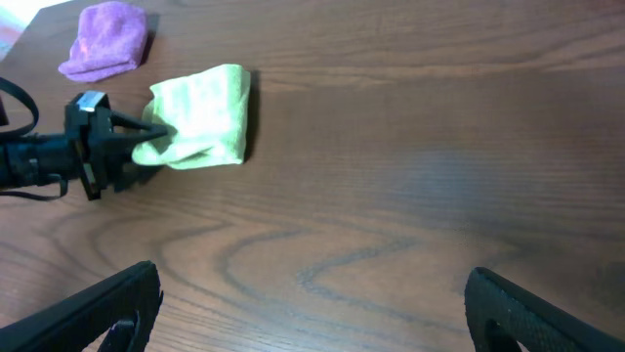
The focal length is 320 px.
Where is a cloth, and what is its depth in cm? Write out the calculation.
Location: (198, 106)
Edges: (187, 168), (194, 75)
Span in the image = √((194 - 187)² + (168 - 75)²) = 93 px
Real span ≈ 12.3 cm
Distance from the camera = focal length × real span / span in the image = 320 × 12.3 / 93 = 42.3 cm
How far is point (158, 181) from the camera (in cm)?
41.6
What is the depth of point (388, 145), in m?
0.33
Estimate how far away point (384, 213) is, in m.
0.30
